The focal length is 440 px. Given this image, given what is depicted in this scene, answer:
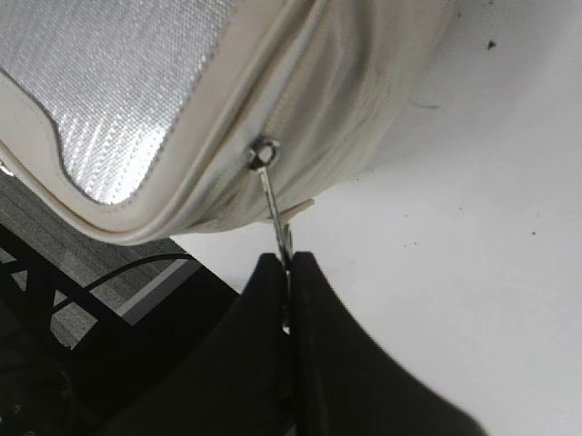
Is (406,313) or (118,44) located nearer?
(118,44)

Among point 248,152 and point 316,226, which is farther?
point 316,226

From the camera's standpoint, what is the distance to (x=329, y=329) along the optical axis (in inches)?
3.27

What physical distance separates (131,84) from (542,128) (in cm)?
17.2

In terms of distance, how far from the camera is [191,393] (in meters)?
0.064

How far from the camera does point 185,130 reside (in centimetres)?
11.9

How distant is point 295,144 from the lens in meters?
0.138

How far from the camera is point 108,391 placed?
1.414ft

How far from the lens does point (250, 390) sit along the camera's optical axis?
0.065m

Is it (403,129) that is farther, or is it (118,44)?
(403,129)

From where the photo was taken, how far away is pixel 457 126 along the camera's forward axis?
0.705 feet

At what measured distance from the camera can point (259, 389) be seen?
2.57 inches

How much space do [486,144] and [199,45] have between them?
149 mm

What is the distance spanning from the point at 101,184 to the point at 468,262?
0.566ft

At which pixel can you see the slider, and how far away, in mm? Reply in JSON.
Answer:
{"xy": [261, 153], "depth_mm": 122}

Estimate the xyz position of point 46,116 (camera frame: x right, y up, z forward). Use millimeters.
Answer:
(-77, 27, 141)

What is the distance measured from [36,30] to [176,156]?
0.215ft

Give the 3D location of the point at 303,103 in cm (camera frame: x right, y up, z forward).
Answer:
(0.3, 2.8, 12.5)
